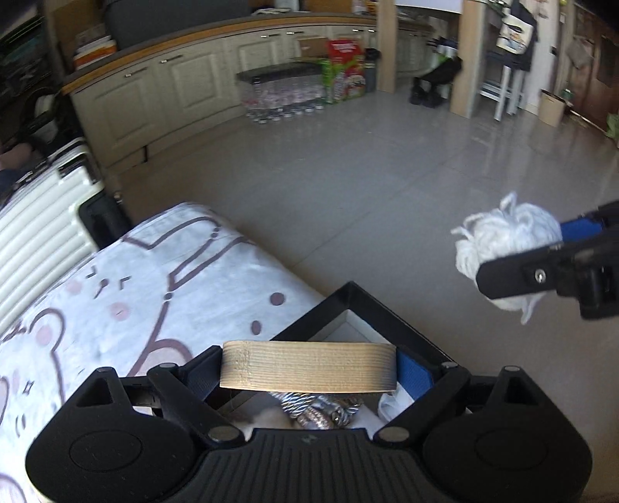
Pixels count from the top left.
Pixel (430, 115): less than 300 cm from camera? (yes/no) yes
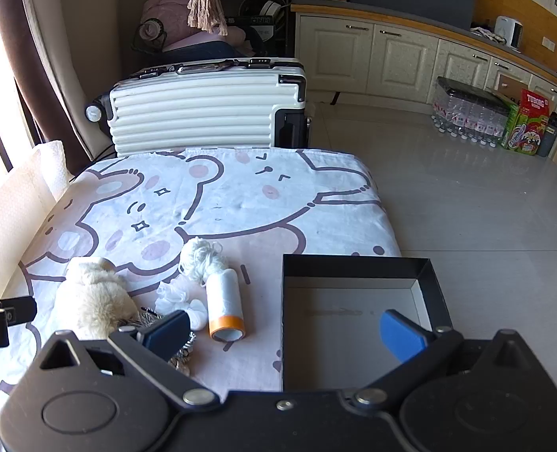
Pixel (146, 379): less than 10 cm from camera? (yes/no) yes
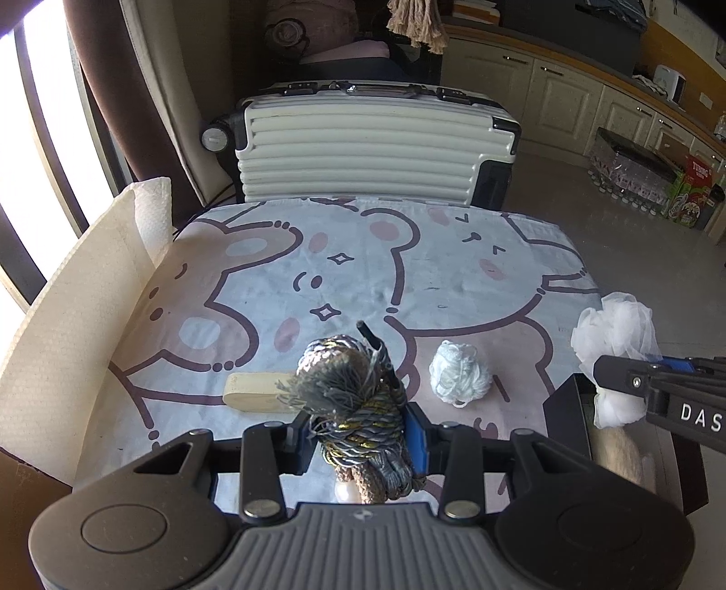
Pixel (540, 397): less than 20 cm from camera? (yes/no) no
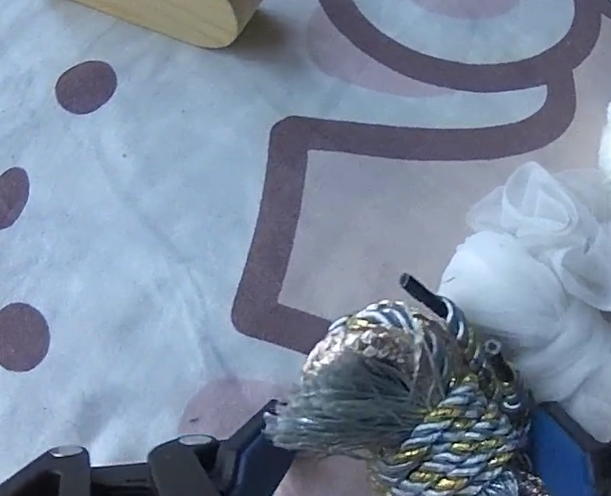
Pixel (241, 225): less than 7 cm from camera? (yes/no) no
